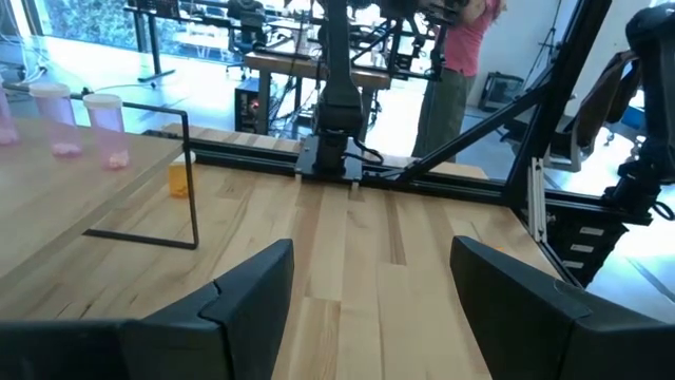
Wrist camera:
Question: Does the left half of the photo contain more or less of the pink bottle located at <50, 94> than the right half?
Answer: more

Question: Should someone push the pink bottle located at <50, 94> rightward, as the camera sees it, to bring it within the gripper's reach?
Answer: yes

